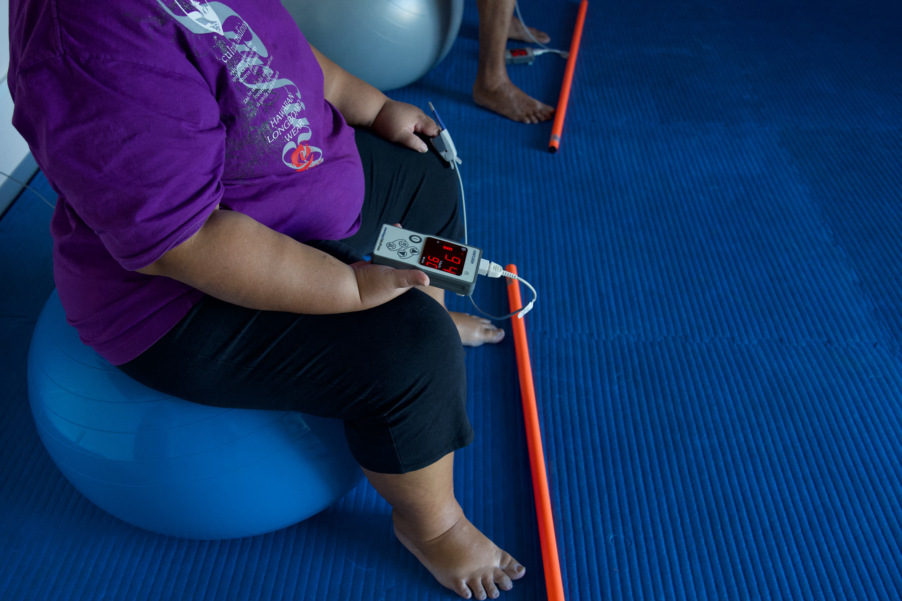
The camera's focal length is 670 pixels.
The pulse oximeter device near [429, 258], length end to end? 0.164m
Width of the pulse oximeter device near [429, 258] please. 0.074m
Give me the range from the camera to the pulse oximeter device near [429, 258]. 1.046m
